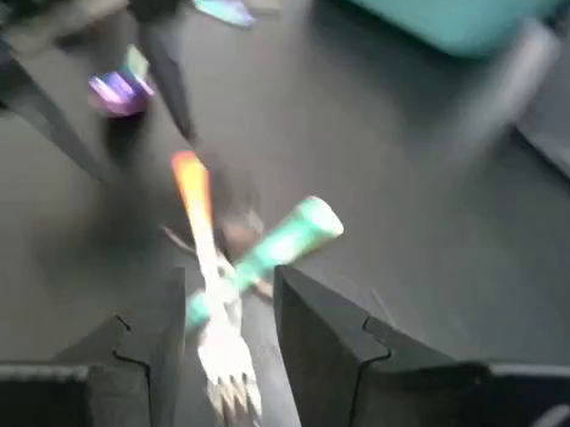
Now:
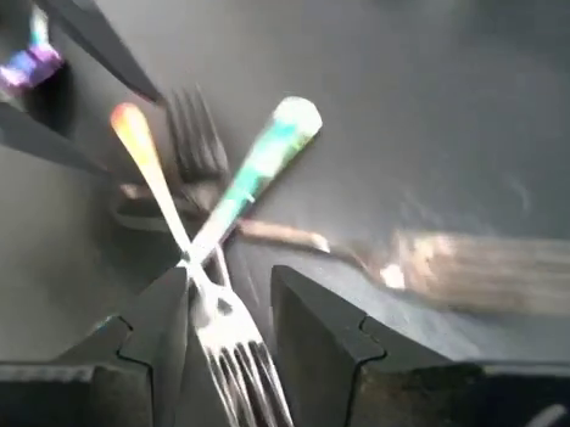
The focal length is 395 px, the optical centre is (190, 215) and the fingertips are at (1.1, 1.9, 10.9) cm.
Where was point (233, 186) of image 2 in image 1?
[254, 249]
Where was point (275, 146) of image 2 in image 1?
[296, 233]
